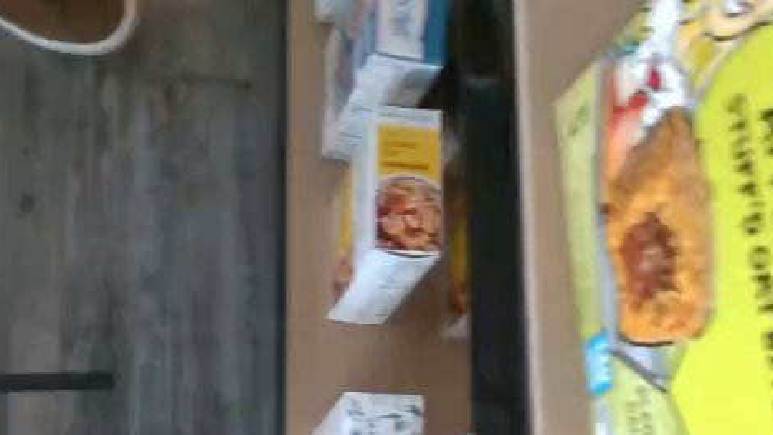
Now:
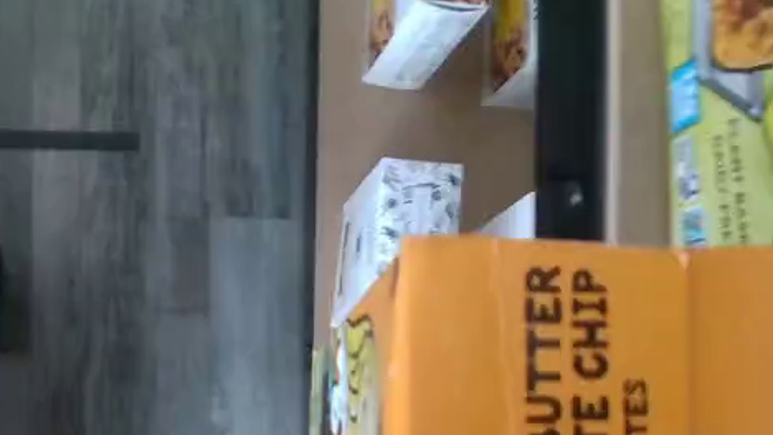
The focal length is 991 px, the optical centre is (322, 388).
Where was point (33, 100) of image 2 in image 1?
[13, 345]
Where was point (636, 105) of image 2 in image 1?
[556, 370]
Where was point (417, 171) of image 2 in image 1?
[379, 403]
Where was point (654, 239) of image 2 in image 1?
out of view
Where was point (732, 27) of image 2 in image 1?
[634, 306]
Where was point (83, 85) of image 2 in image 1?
[61, 330]
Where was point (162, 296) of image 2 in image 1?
out of view
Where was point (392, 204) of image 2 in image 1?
out of view
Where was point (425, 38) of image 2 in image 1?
[383, 281]
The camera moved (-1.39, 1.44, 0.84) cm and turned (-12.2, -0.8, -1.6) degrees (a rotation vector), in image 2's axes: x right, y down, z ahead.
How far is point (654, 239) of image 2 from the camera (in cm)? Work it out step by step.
Same point in image 1: out of view, so can't triangulate
Estimated depth ≈ 30.5 cm
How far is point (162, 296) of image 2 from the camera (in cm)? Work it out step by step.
Same point in image 1: out of view, so can't triangulate
Estimated depth ≈ 100.5 cm
